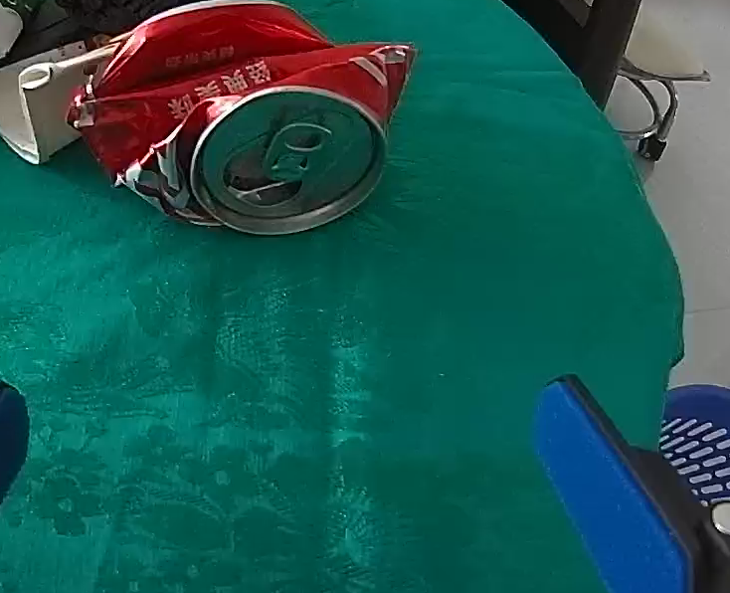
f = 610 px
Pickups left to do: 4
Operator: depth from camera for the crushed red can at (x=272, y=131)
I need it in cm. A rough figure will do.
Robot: 15 cm
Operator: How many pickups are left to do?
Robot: There are 4 pickups left to do.
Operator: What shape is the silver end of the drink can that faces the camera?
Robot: The silver end of the can is round.
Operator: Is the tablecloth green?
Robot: Yes, it is green.
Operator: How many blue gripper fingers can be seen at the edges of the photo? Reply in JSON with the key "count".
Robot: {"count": 2}
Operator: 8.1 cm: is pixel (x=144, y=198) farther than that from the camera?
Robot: yes
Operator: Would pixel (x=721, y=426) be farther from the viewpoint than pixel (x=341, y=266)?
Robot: yes
